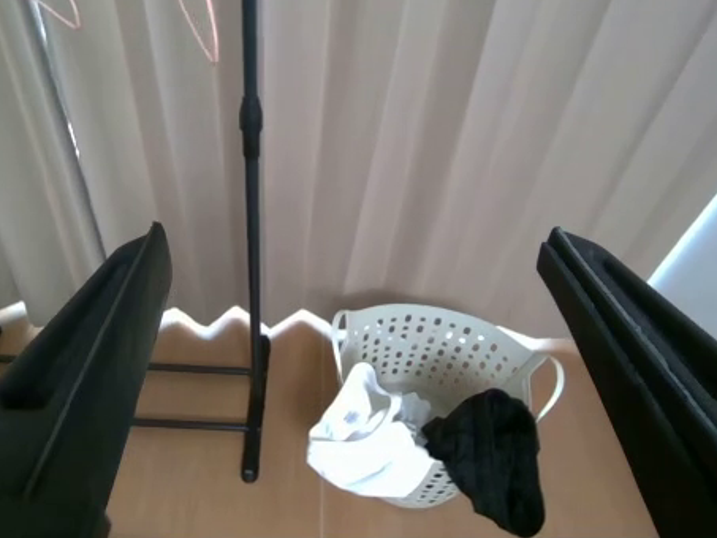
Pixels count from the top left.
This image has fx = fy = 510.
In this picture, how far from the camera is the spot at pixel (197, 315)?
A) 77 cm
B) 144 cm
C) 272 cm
B
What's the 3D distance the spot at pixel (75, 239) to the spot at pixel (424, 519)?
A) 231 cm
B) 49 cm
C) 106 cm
C
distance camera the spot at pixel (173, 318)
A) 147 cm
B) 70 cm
A
